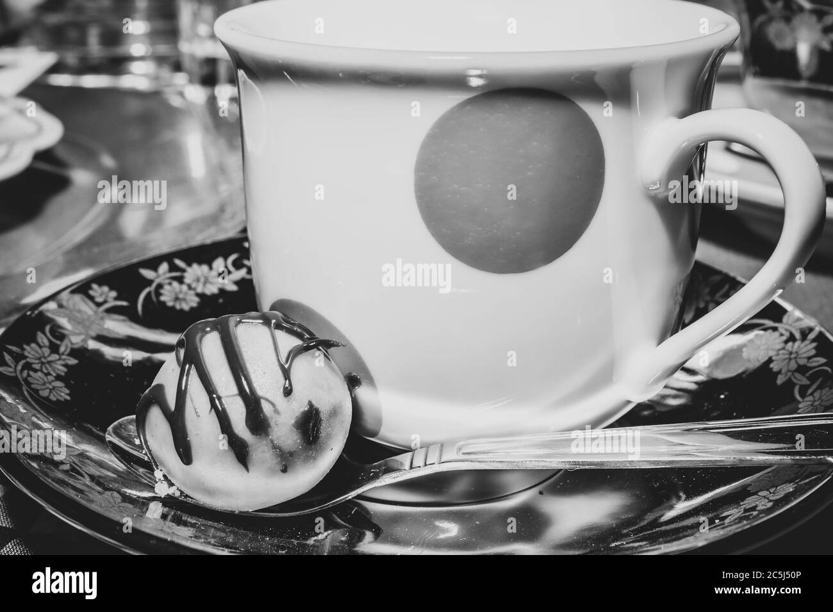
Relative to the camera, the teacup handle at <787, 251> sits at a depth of 18 cm.
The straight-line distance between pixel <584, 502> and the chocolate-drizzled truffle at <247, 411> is 5 cm.
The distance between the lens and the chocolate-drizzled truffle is 18 cm.
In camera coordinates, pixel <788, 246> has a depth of 18 cm.
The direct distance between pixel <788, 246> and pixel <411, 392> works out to 6 cm.
